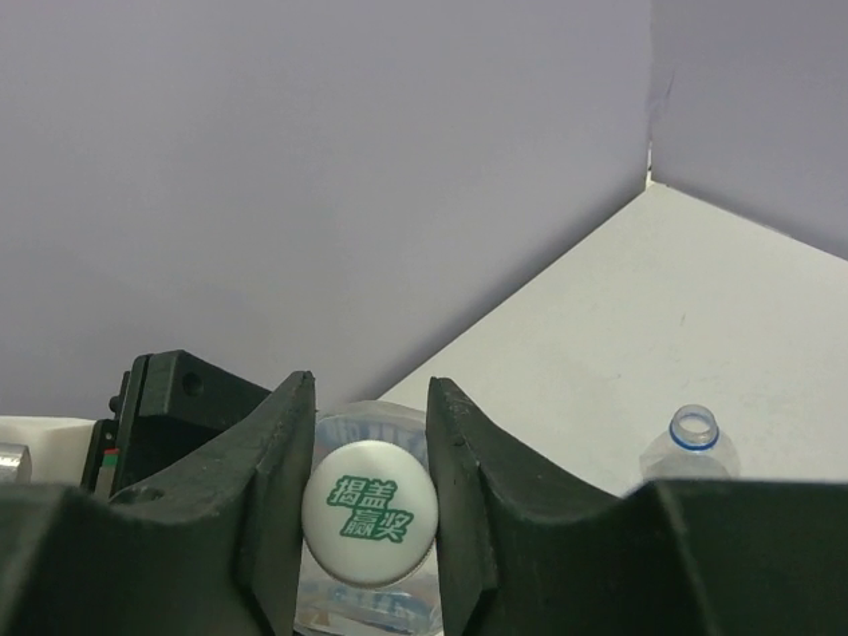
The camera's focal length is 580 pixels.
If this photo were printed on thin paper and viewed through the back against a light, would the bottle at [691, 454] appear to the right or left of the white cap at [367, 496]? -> Left
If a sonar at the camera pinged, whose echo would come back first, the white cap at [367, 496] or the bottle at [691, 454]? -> The white cap
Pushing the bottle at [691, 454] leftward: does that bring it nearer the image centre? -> Yes
